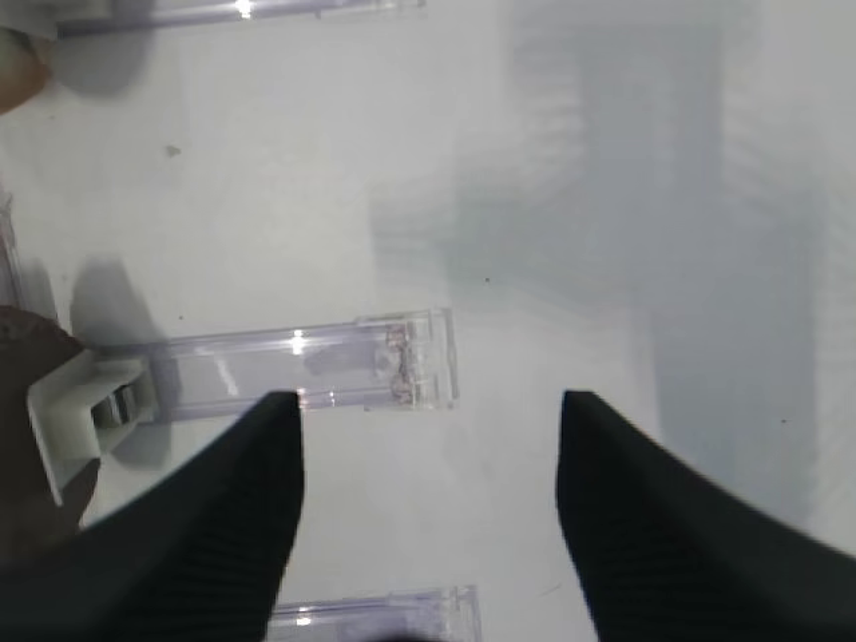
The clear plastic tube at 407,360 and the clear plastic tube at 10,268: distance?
approx. 15.8 cm
